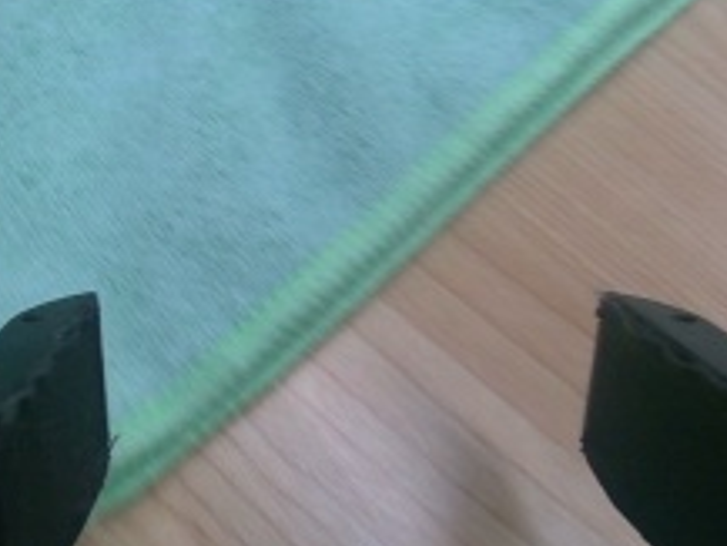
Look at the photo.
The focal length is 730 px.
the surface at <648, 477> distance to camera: 8.9 cm
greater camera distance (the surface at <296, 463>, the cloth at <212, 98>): the cloth at <212, 98>
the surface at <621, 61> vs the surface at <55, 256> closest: the surface at <55, 256>
